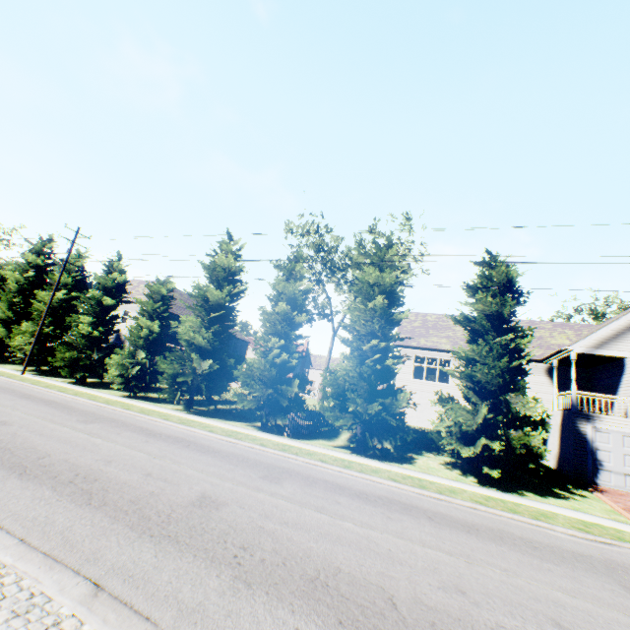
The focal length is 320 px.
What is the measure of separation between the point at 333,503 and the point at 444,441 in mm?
9153

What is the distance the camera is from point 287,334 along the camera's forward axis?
60.1 feet

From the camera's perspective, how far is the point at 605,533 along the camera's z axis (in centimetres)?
915

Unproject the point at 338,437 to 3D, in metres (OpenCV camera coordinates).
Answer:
(1.33, 7.06, 18.14)

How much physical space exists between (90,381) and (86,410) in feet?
46.7

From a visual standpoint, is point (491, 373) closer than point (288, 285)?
Yes

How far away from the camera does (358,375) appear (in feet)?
51.7

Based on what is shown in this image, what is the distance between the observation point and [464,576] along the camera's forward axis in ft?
17.5

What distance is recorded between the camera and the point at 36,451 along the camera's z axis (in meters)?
7.68

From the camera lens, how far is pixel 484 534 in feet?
24.9

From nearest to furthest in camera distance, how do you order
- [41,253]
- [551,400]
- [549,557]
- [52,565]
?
[52,565]
[549,557]
[551,400]
[41,253]

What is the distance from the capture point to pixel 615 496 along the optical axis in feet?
46.9

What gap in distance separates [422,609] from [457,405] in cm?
1188

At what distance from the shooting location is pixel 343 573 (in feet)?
15.6

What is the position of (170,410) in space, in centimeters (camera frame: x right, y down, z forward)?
(-826, 550, 1805)

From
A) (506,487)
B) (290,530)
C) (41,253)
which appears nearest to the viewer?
(290,530)

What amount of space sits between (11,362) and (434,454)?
3513 centimetres

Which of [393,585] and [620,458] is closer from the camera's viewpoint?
[393,585]

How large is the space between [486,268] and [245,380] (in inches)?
559

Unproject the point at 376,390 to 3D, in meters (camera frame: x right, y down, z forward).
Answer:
(3.08, 3.77, 15.78)

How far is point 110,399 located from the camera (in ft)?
60.4

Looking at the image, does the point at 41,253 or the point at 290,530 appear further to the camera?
the point at 41,253

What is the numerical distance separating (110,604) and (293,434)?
1394cm
